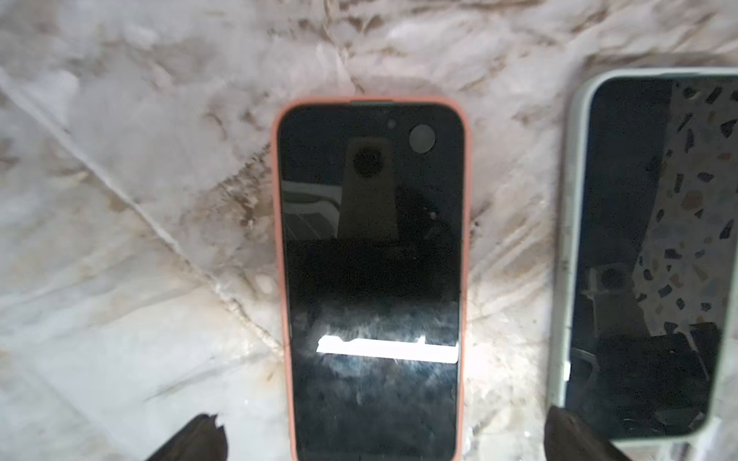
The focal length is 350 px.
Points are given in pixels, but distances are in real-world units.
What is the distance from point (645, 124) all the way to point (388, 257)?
109mm

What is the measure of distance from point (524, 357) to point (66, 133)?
8.04 inches

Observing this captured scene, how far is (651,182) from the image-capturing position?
0.437 ft

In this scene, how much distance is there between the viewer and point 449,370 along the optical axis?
145 millimetres

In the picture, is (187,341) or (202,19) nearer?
(202,19)

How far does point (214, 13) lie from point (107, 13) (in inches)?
1.47

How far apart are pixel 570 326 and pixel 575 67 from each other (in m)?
0.10

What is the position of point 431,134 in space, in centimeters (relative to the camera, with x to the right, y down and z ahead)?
(2.3, -3.3, 12.8)

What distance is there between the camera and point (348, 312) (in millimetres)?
139

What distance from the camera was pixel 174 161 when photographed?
140 millimetres

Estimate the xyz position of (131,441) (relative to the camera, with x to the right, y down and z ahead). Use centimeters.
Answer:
(-10.4, 8.7, 16.0)

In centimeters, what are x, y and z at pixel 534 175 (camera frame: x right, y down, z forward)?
(6.9, -2.1, 14.2)

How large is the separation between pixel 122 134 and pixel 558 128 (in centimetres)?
17.0

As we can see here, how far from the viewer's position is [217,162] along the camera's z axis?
0.459 ft

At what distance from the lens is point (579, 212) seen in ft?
0.44

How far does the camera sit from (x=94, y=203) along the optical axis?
0.466 ft

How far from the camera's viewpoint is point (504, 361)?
15.6 centimetres

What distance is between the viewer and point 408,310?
14.0cm

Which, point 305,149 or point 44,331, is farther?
point 44,331

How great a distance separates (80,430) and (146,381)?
3.7cm
